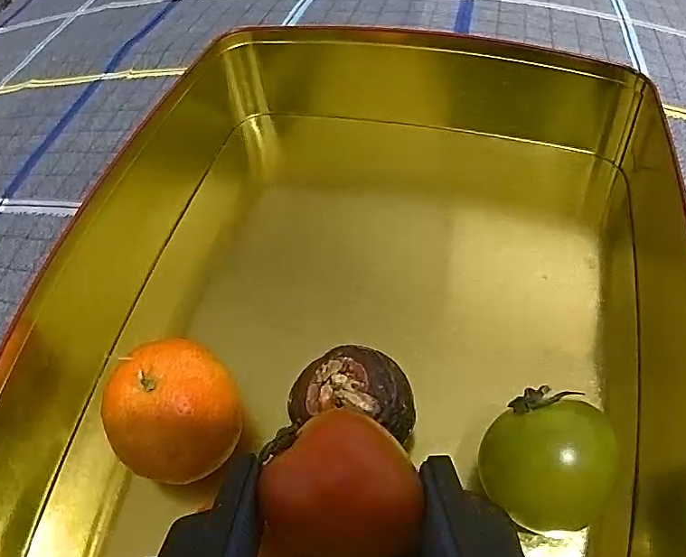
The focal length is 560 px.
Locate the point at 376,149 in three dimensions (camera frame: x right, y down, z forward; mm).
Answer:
(14, -55, 230)

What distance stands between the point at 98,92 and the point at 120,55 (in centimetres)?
4.3

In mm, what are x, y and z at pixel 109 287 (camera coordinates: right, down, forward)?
(-78, 2, 175)

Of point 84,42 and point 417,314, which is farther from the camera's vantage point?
point 84,42

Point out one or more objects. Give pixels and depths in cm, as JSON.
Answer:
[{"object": "brown shrivelled fruit", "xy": [352, 385], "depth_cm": 14.4}, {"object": "mandarin", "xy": [171, 410], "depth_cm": 13.5}, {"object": "gold tin", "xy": [668, 292], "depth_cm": 14.3}, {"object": "green tomato", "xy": [549, 461], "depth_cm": 11.6}, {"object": "red tomato", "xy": [341, 488], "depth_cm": 9.9}]

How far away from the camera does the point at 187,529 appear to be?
0.086 metres

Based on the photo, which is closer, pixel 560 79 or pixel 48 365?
pixel 48 365

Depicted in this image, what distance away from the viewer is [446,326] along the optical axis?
0.582 feet

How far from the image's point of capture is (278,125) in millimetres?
244

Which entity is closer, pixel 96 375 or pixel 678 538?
pixel 678 538

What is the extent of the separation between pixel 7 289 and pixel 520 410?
0.208 metres

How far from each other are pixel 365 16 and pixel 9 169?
0.734 feet

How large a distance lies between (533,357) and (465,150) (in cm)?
9.8

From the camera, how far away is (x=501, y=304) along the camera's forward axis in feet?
0.591

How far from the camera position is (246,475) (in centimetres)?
10.4

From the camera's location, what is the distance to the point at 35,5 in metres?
0.426

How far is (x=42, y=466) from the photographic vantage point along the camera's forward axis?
14.7cm

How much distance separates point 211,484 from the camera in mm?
152
